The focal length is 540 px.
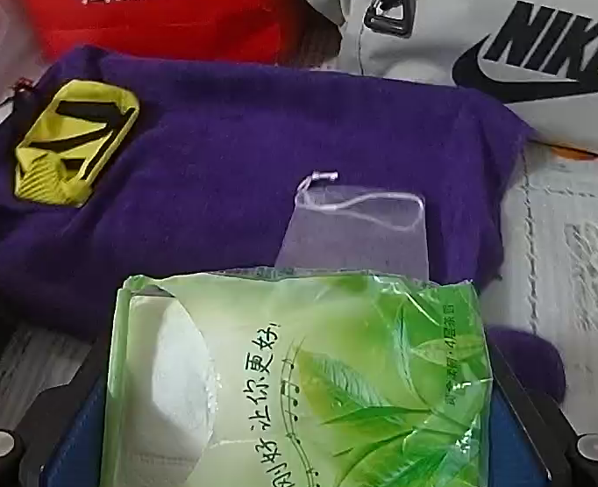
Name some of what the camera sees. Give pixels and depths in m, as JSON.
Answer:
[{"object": "sheer drawstring bag", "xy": [356, 232], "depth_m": 0.300}, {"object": "green tissue pack", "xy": [295, 407], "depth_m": 0.094}, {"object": "yellow-black pouch", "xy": [75, 139], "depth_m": 0.354}, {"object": "purple towel", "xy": [216, 171], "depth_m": 0.350}, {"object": "grey Nike bag", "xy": [547, 4], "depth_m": 0.278}]

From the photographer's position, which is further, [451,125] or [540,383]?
[451,125]

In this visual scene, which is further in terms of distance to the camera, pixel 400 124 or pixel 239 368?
pixel 400 124

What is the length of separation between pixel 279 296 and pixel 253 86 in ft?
0.97

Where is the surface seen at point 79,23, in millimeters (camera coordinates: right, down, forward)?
(-186, -182, 400)

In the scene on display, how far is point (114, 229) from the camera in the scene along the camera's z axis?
322 millimetres

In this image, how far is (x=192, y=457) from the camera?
0.298 feet

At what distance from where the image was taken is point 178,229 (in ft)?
1.05

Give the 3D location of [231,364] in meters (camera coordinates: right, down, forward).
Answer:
(-0.012, 0.022, 0.097)

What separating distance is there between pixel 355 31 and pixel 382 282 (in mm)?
285

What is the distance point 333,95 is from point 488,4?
0.395ft

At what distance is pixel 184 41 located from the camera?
1.302 ft

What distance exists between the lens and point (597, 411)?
0.23 meters

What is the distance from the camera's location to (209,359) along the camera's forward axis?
0.10 m

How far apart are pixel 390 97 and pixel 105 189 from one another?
7.74 inches

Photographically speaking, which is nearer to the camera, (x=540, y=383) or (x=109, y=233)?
(x=540, y=383)

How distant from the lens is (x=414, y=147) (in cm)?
33.2

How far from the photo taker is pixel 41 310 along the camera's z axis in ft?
0.85
